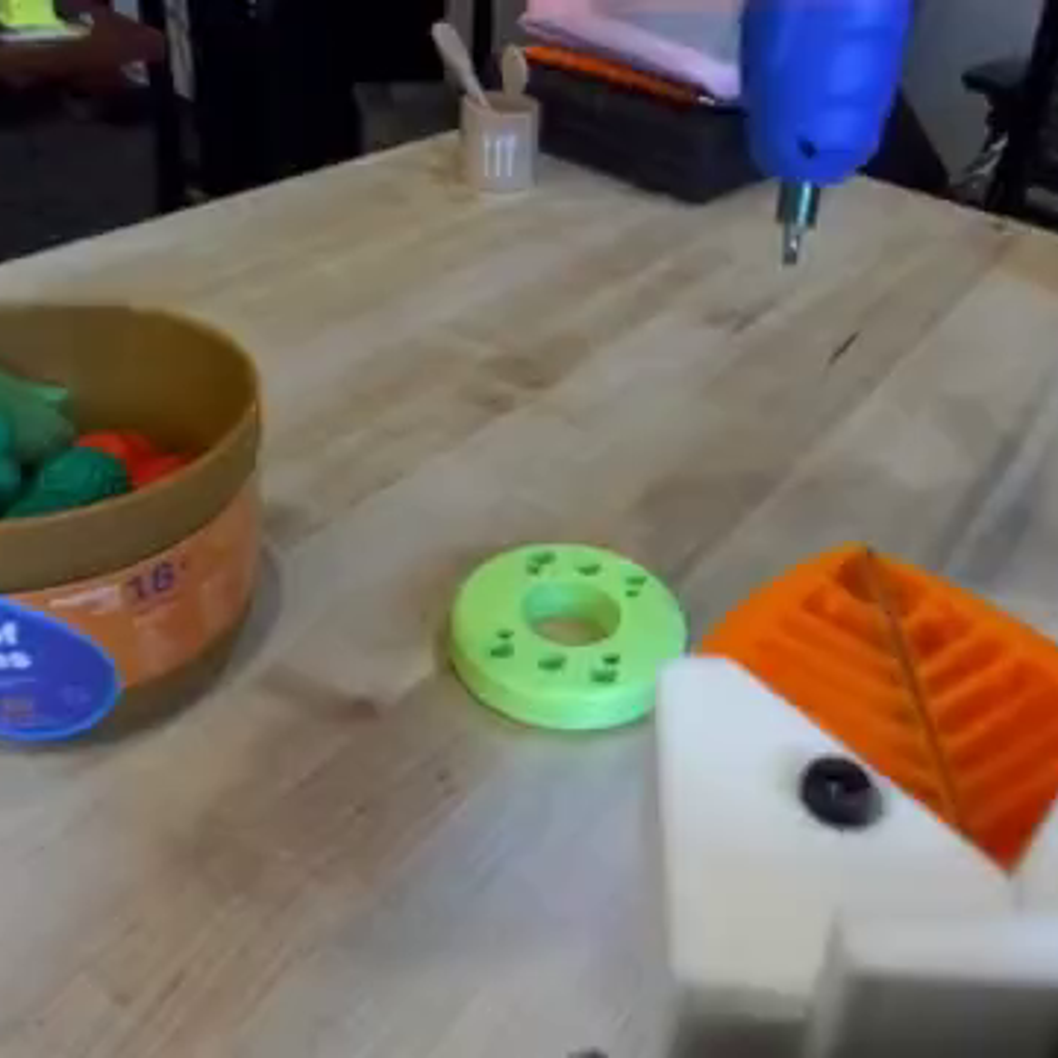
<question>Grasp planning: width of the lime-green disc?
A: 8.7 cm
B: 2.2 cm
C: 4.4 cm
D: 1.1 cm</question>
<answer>A</answer>
